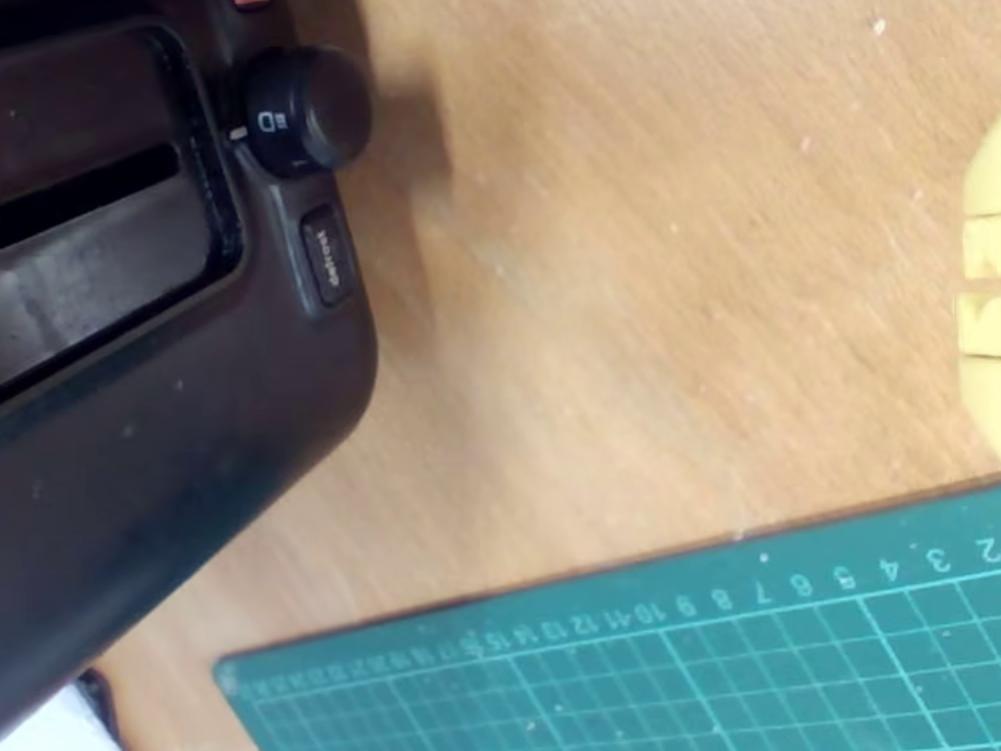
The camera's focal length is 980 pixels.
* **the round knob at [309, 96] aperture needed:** 38 millimeters
